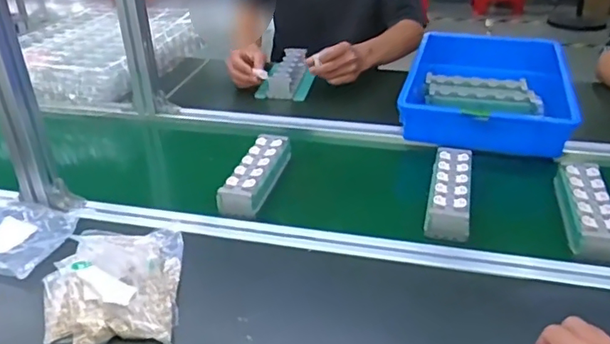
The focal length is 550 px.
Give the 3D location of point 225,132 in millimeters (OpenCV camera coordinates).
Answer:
(-165, -83, 1143)

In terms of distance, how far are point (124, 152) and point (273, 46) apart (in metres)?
0.66

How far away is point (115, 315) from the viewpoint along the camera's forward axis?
609mm

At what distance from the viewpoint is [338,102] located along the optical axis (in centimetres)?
133.0

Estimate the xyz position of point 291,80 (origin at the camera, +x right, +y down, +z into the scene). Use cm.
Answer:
(-3.1, -20.3, 122.5)

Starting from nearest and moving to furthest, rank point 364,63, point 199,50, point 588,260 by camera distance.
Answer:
point 588,260, point 364,63, point 199,50

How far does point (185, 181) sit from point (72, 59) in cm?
38.1

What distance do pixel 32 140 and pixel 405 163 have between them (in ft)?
2.05

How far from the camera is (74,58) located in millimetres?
1255

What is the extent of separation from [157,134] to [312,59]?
37.0 centimetres

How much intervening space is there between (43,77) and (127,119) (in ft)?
0.65

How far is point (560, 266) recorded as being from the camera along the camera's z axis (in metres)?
0.70

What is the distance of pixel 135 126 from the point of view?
3.868ft

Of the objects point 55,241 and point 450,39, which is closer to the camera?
point 55,241

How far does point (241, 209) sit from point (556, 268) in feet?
1.43

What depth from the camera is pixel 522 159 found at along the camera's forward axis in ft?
3.25

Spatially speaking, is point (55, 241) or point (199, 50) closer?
point (55, 241)

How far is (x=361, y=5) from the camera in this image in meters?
1.57

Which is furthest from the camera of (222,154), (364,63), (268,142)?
(364,63)

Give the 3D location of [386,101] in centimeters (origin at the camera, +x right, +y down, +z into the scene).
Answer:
(18.1, -15.8, 124.6)

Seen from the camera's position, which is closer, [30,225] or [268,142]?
[30,225]

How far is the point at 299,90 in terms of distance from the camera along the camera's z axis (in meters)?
1.26

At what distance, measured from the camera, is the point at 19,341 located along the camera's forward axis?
61.9 cm
